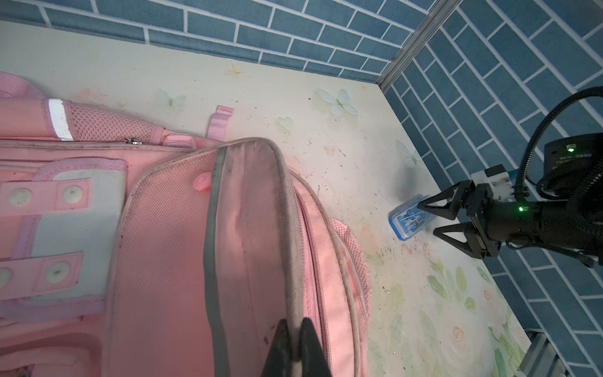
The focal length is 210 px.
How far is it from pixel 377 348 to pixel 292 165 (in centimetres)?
29.3

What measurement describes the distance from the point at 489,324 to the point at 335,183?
408 millimetres

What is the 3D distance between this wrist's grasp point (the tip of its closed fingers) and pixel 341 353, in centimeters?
9.2

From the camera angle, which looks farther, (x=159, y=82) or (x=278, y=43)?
(x=278, y=43)

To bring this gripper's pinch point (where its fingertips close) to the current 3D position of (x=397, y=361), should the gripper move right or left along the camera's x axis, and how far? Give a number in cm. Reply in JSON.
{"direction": "right", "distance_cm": 15.2}

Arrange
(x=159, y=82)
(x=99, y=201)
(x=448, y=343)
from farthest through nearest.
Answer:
(x=448, y=343), (x=159, y=82), (x=99, y=201)

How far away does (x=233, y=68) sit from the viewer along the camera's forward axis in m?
0.412

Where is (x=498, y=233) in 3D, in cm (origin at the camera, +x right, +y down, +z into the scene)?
(28.8, 3.7, 29.4)

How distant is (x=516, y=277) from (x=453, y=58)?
1.734 feet

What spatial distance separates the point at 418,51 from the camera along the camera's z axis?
608 mm

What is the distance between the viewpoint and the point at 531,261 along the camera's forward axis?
47.3 cm

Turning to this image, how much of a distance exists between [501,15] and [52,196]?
81.1 centimetres

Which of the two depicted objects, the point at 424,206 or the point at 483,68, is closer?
the point at 424,206

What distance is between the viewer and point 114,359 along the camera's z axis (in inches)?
6.21

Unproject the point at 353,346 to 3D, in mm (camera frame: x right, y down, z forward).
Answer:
(47, 104, 166)

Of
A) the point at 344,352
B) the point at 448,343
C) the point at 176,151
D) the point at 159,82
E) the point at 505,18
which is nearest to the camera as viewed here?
the point at 344,352

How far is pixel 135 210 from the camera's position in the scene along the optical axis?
0.659 feet

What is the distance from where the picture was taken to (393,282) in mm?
362

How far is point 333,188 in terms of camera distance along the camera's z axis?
0.392m

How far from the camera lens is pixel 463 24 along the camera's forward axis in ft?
1.703

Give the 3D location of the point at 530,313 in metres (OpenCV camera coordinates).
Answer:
(0.550, 0.232, 0.487)

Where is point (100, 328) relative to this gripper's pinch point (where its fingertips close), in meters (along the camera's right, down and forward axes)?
(-0.153, 0.040, 0.073)

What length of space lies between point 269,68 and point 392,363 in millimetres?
550

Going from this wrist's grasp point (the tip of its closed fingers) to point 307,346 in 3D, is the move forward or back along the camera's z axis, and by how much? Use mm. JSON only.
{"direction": "back", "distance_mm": 19}

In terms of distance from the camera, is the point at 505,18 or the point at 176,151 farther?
the point at 505,18

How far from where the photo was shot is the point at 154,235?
200 millimetres

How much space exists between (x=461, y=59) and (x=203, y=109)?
631 millimetres
